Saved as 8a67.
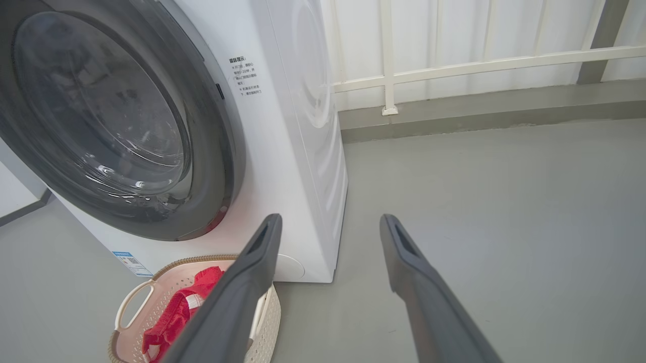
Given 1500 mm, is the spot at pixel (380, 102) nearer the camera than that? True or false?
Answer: True
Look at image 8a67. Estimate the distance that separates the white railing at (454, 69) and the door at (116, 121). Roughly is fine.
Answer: 1112 mm
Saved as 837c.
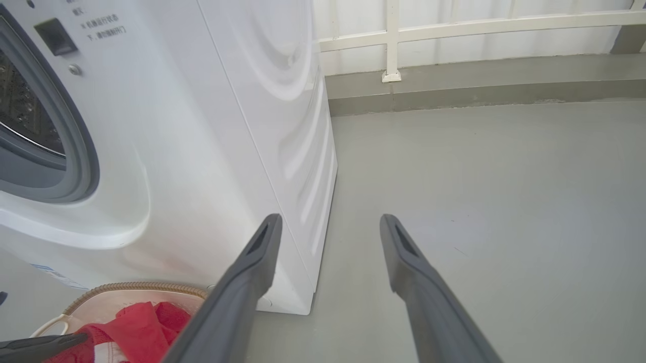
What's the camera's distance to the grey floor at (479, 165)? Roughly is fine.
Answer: 639 mm
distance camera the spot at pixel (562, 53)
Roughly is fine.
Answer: 878 mm
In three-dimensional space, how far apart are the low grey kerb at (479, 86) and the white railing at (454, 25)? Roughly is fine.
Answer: 214 mm
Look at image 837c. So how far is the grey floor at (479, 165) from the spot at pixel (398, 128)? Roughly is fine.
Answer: 277 mm
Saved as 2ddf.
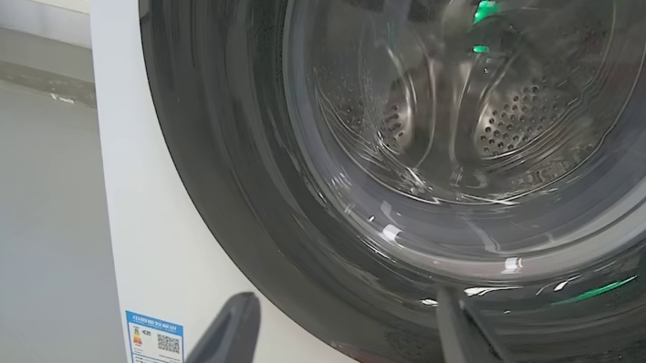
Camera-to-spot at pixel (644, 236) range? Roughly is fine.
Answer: 312 mm
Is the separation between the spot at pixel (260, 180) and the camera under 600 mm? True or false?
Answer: True
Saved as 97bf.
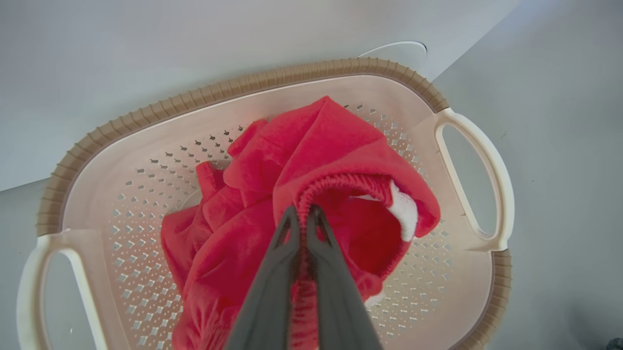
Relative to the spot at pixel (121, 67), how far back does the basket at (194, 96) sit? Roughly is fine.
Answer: 39 mm
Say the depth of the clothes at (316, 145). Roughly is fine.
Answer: 125 mm
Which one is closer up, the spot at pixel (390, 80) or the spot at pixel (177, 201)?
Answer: The spot at pixel (390, 80)
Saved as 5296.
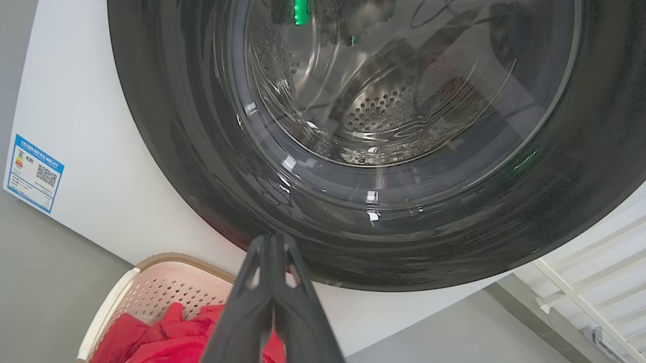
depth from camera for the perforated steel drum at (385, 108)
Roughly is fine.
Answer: 348 mm
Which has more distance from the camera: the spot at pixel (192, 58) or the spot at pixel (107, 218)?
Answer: The spot at pixel (107, 218)
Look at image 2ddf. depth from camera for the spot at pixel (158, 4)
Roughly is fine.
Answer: 281 mm
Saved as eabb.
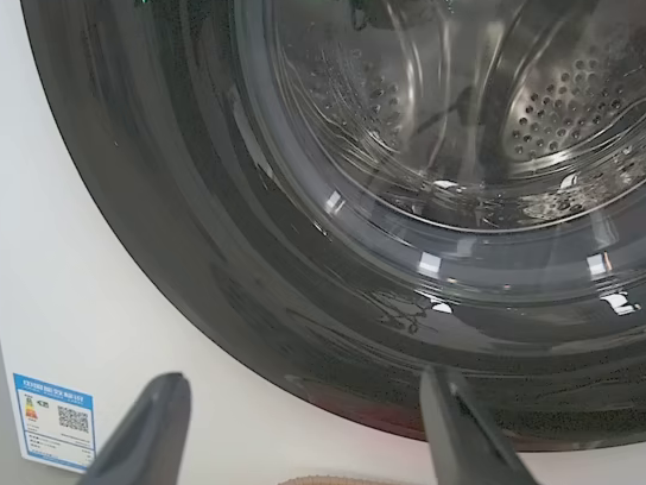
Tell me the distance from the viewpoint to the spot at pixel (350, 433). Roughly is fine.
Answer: 419 mm
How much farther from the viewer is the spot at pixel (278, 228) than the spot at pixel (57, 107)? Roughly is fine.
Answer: 43 mm
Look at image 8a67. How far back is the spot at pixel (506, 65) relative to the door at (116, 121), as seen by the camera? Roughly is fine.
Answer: 531 mm
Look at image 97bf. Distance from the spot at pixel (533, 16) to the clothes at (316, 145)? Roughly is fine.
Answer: 549 mm
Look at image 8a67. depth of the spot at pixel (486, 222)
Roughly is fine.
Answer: 622 mm
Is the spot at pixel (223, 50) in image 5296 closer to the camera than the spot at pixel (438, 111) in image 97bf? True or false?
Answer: False
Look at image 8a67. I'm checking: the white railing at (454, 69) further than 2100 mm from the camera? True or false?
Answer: False
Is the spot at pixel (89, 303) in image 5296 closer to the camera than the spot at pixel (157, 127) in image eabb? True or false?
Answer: False
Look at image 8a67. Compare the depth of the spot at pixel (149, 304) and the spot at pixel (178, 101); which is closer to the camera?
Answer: The spot at pixel (178, 101)
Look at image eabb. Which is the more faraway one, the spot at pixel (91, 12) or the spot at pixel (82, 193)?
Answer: The spot at pixel (82, 193)
